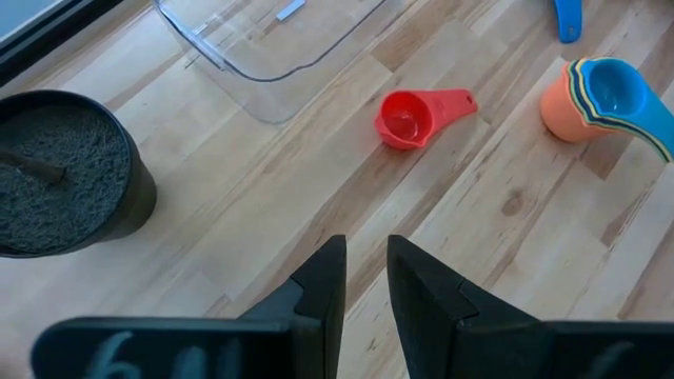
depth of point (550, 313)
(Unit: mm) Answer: About 354 mm.
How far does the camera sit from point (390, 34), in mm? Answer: 407 mm, roughly.
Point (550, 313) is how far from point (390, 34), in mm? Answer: 359 mm
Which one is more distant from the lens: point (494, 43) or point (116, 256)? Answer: Point (494, 43) is more distant.
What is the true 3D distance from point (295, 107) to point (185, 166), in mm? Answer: Around 129 mm.
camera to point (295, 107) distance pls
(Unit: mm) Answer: I'd estimate 372 mm.
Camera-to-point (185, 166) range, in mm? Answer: Maybe 344 mm.
